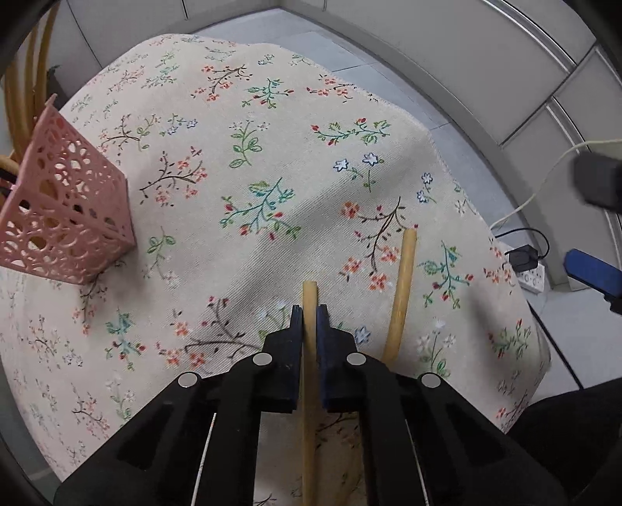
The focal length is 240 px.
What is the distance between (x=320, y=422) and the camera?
0.369 ft

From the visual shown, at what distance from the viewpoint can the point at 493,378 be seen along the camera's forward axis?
0.388 ft

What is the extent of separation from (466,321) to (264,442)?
148 millimetres

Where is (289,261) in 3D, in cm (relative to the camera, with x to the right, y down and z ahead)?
(-1.2, 0.4, 12.9)

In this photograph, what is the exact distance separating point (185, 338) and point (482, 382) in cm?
19.7

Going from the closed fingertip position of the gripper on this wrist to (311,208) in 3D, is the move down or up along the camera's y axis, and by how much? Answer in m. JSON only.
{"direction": "up", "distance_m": 0.060}

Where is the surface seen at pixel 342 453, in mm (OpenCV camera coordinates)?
(19, 121, 107)

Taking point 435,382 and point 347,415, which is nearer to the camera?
point 435,382

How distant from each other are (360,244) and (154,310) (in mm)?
131

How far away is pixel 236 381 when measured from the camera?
0.205ft

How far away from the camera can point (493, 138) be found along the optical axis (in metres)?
0.397

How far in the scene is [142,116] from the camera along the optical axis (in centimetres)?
15.0

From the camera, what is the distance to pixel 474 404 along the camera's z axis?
11.4cm

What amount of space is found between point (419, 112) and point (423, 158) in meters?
0.516

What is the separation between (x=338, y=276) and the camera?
0.434 ft

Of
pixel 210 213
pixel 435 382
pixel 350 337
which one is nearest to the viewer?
pixel 435 382

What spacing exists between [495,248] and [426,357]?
0.097 meters

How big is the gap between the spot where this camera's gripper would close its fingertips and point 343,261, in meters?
0.036

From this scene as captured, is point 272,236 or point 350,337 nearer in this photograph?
point 350,337

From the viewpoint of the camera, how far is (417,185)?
145 mm

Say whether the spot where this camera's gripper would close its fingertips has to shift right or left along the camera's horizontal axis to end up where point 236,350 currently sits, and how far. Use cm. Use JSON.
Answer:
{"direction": "left", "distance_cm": 4.1}

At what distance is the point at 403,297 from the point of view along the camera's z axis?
0.423 feet

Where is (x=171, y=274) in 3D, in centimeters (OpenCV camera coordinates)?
(-8.4, 1.2, 12.6)

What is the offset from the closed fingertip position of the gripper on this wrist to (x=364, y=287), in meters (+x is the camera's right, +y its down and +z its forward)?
(0.030, -0.016, 0.001)

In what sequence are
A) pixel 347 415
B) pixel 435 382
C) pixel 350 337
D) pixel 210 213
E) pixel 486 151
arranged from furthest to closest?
pixel 486 151
pixel 210 213
pixel 347 415
pixel 350 337
pixel 435 382

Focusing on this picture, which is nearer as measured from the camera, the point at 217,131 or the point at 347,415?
the point at 347,415

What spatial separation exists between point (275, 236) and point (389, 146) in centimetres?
9.1
